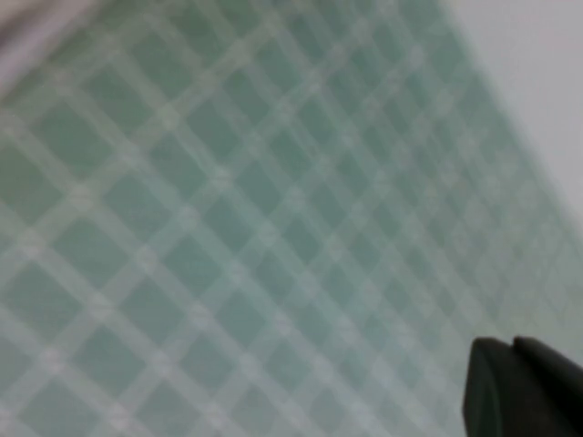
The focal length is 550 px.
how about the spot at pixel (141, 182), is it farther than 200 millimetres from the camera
Yes.

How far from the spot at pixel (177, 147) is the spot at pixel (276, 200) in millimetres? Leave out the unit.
79

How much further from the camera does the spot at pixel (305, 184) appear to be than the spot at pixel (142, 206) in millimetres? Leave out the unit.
71

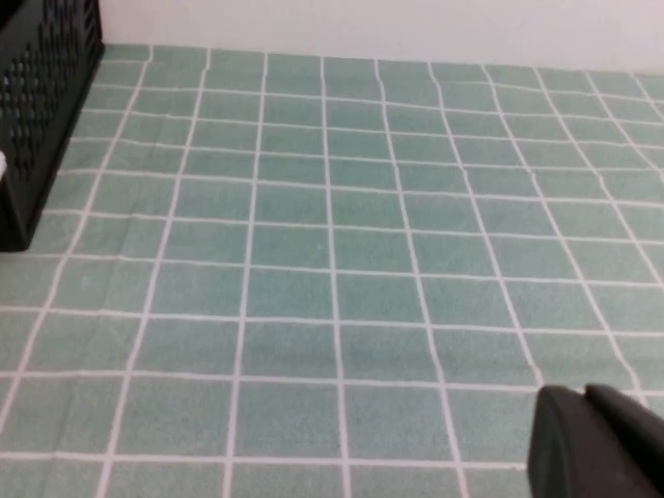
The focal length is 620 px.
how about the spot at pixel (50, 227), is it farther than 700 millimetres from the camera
No.

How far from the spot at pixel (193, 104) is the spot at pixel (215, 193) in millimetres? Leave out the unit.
108

